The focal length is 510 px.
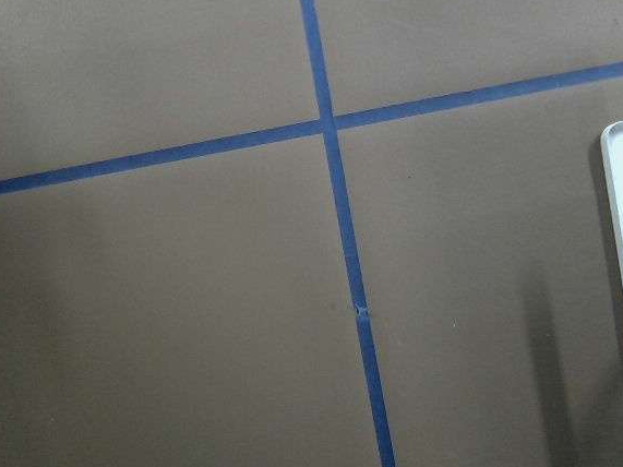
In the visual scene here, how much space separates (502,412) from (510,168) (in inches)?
6.71

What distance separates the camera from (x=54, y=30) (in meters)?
0.359

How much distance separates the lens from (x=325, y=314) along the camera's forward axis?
1.178 feet

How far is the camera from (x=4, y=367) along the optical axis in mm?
367

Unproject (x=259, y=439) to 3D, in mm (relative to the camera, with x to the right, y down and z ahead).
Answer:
(-37, 147, 362)

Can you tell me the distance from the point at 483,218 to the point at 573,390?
0.440ft

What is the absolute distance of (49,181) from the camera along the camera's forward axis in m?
0.362

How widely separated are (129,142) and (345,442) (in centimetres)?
26.3

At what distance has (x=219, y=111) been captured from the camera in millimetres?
357

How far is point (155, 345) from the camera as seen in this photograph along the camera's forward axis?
14.29 inches

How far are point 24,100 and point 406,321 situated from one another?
0.315 metres

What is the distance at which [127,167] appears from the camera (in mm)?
361

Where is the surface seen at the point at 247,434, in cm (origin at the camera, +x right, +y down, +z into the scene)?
(-4.6, 14.4, 36.3)

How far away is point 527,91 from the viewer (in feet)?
1.151

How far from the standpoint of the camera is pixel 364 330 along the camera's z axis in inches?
14.11

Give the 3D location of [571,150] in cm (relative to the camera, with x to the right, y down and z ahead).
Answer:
(17.8, -5.7, 35.1)

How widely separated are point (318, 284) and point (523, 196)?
6.07 inches

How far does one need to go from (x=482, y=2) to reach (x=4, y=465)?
0.476m
